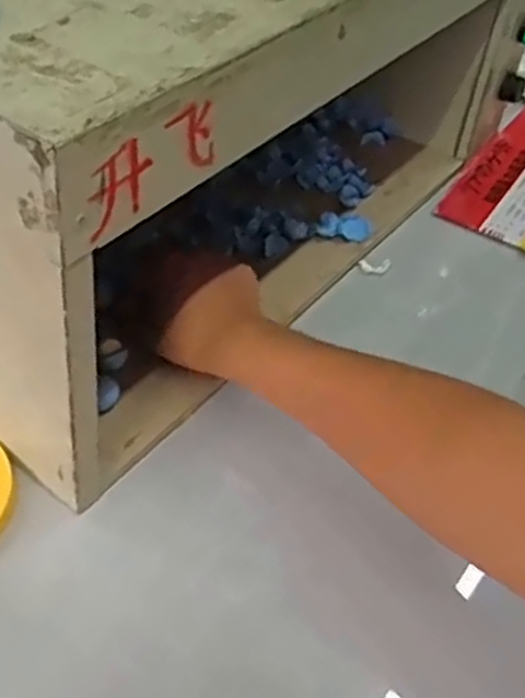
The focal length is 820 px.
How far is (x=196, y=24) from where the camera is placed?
449 millimetres

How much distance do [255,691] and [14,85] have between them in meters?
0.356

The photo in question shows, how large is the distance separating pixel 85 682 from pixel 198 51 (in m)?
0.355

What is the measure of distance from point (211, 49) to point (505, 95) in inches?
20.88

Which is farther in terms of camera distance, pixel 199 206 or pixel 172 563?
pixel 199 206

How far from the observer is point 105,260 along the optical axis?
667mm

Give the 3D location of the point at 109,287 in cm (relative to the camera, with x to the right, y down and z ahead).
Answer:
(-12.6, -5.1, 66.3)

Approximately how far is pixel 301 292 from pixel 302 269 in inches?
1.39

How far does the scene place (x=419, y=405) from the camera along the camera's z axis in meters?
0.493

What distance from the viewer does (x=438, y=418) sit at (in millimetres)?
486

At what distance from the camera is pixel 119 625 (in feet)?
1.640

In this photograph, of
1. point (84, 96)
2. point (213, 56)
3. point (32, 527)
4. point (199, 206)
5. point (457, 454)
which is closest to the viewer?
point (84, 96)

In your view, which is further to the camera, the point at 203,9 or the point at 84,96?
the point at 203,9

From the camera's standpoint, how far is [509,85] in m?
0.850

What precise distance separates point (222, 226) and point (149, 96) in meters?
0.345

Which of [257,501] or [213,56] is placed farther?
[257,501]

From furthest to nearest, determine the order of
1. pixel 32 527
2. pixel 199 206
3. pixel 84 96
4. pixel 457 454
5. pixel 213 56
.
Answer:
pixel 199 206
pixel 32 527
pixel 457 454
pixel 213 56
pixel 84 96

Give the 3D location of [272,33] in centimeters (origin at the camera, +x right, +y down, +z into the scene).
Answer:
(0.6, -17.7, 44.4)

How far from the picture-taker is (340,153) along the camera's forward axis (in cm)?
82.6

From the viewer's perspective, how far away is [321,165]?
81.5 centimetres

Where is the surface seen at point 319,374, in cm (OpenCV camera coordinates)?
(3.6, 1.5, 52.3)

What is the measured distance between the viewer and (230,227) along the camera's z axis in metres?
0.732

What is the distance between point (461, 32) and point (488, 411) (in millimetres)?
461
